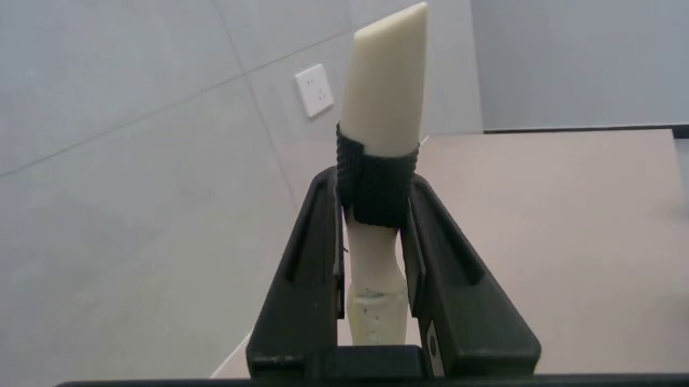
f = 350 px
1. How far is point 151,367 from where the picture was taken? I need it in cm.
Around 45.7 cm.
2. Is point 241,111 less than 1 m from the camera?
Yes.
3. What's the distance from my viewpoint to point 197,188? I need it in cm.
Around 48.7 cm.
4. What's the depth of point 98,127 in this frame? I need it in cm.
Around 38.2 cm.
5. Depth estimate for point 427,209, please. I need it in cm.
Around 9.3 cm.
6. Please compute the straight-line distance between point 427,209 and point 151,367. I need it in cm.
Around 50.8 cm.
